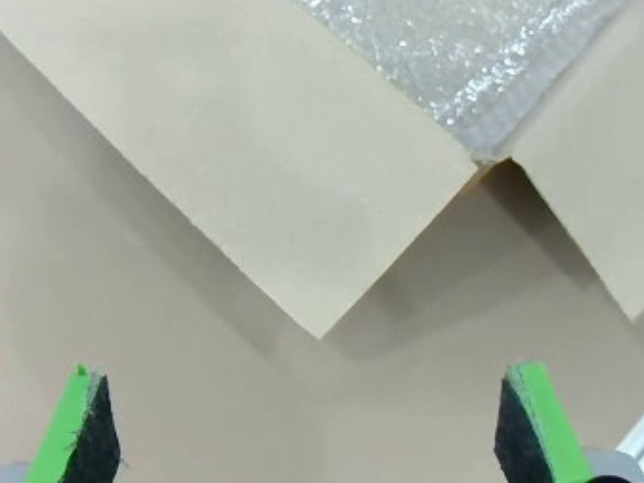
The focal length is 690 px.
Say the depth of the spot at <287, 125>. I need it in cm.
~32.9 cm.
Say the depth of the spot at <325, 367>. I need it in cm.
~40.0 cm.
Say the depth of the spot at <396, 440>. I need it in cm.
~39.5 cm.
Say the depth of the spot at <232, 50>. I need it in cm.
~33.0 cm.
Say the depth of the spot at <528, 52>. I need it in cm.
~40.0 cm.
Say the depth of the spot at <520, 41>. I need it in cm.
~40.5 cm.
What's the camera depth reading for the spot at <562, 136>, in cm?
~30.5 cm.
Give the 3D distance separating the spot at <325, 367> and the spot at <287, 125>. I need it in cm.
~14.8 cm.
